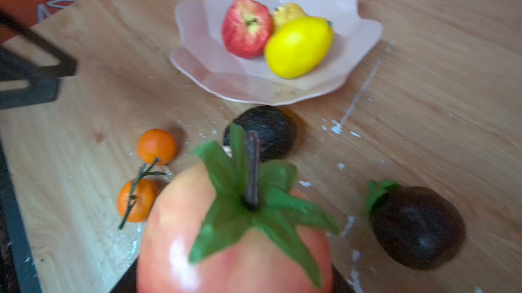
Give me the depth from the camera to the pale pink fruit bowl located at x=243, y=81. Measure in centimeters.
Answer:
about 30.5 centimeters
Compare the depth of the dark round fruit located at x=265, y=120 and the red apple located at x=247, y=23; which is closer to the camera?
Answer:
the dark round fruit
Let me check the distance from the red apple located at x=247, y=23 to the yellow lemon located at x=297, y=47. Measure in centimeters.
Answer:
about 7.2 centimeters
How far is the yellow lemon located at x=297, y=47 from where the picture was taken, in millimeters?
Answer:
about 252 millimeters
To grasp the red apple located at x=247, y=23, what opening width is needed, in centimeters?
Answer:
about 6.2 centimeters
